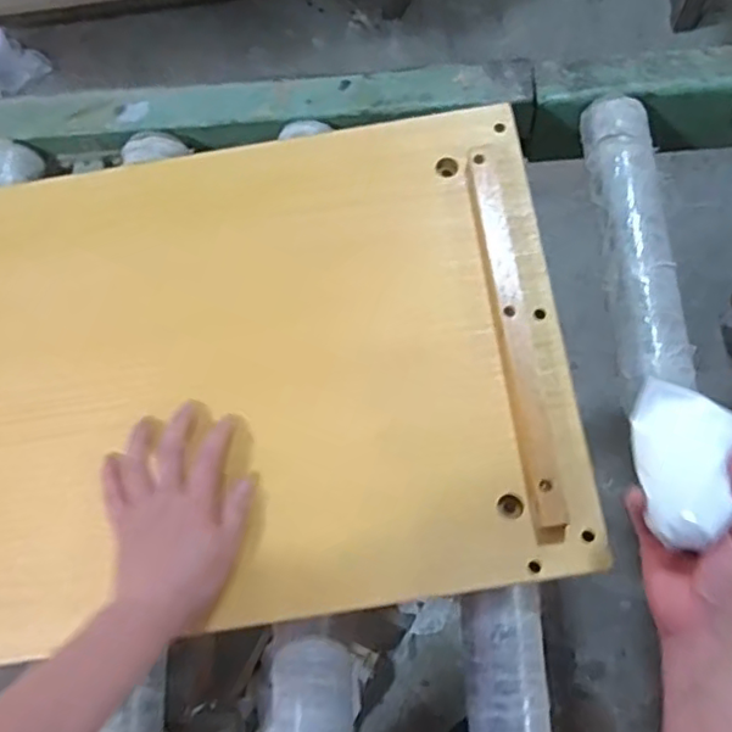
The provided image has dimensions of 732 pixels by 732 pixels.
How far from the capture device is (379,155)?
62.6 centimetres

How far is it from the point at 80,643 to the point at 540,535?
0.311 metres

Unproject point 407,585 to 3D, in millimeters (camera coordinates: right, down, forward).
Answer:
(33, 161, 524)

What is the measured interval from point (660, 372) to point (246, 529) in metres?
0.349

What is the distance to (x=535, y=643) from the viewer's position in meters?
0.535

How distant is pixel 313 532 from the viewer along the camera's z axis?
1.762 ft

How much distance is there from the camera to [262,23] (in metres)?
1.646

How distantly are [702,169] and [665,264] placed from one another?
36.01 inches

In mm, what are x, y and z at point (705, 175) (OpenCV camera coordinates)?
(671, -373, 1346)

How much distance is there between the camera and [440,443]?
1.796 ft

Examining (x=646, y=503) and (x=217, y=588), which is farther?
(x=217, y=588)

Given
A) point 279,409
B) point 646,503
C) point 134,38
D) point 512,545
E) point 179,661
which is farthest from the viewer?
point 134,38

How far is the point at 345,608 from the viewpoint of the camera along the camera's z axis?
522 mm

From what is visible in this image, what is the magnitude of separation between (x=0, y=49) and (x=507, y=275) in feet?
5.131

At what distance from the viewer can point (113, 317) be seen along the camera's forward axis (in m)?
0.601

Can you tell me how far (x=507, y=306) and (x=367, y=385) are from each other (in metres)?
0.127

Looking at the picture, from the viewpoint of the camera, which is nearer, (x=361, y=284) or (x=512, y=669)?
(x=512, y=669)

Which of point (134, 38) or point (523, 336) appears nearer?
point (523, 336)

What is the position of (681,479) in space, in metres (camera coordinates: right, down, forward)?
(0.179, 0.064, 0.390)

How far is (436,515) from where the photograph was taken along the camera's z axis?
1.750 ft

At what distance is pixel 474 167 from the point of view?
580mm

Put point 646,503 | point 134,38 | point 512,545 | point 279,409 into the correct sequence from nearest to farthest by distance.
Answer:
point 646,503, point 512,545, point 279,409, point 134,38

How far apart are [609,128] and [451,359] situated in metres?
0.269
